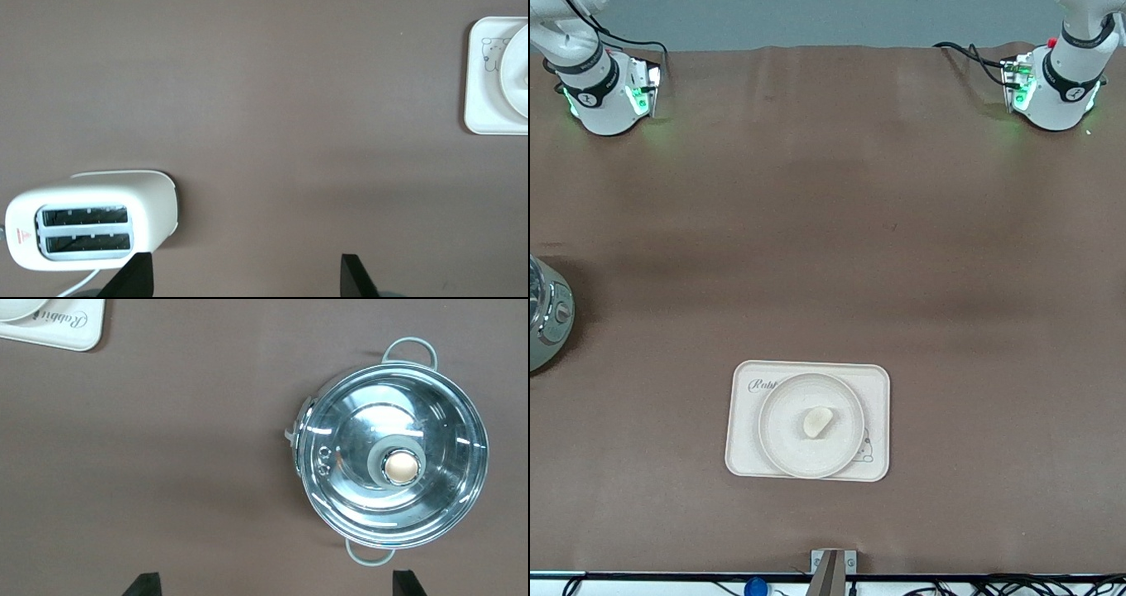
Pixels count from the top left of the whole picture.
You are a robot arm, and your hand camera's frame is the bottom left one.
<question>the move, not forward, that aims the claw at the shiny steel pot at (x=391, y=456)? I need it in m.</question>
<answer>Right 0.115 m / up 0.002 m.</answer>
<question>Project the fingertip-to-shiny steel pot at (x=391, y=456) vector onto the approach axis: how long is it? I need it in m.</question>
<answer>0.289 m.</answer>
